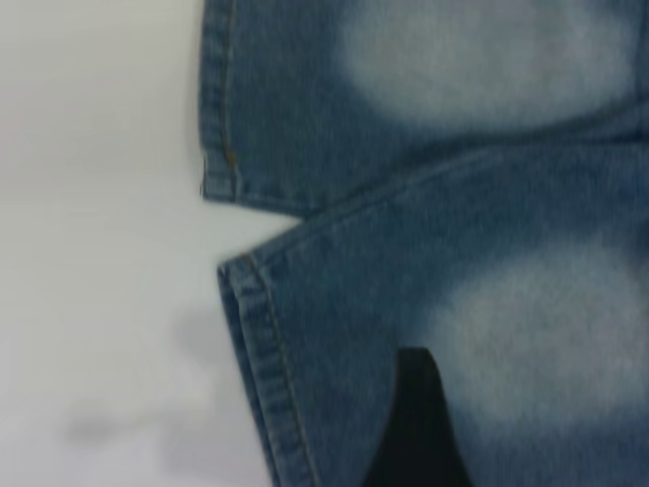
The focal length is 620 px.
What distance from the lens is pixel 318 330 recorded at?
0.284m

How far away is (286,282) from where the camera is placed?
0.286 meters

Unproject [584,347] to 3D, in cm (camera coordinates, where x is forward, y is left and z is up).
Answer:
(29.6, -12.0, -4.6)

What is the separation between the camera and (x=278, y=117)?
0.301 m

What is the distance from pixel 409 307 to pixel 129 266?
0.130 metres

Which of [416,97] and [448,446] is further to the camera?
[416,97]

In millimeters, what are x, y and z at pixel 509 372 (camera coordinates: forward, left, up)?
(289, -82, -57)

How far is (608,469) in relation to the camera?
28.6 centimetres

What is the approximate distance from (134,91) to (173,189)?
0.054m

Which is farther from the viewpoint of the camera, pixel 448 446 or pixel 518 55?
pixel 518 55

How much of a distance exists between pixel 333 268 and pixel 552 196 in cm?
11.3

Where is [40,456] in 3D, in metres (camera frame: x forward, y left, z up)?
(0.259, 0.120, -0.085)

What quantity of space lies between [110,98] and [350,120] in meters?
0.116

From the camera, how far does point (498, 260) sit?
301 mm

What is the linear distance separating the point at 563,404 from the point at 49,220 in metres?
0.249

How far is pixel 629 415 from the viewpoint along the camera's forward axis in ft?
0.957

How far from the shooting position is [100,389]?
0.879ft

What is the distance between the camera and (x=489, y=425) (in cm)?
28.2

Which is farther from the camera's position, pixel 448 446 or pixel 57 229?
pixel 57 229

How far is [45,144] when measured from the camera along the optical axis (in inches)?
11.49

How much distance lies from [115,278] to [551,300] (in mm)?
203
